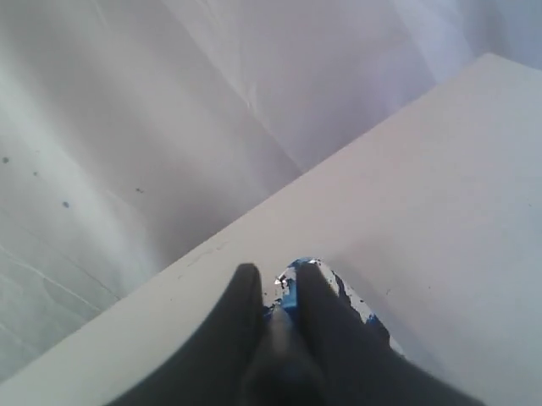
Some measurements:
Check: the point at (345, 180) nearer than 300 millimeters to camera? No
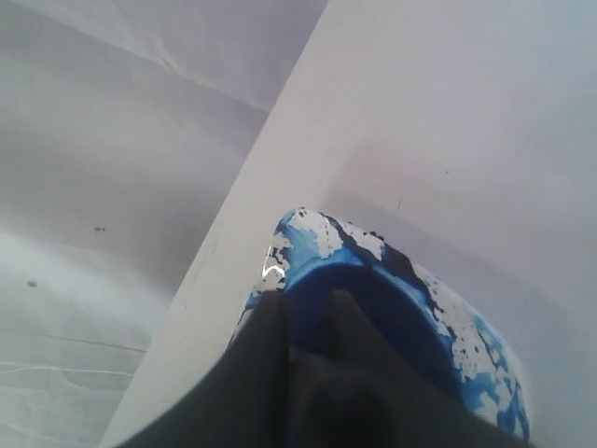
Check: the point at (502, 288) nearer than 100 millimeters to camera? No
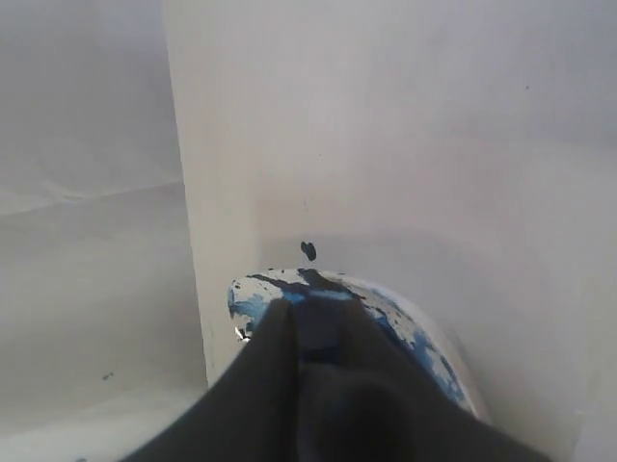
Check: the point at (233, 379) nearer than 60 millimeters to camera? No
